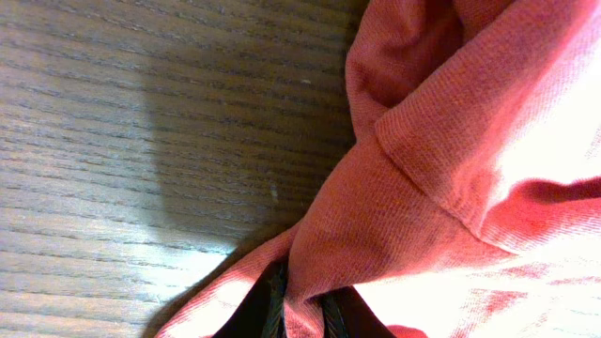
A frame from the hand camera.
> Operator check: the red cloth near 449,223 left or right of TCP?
right
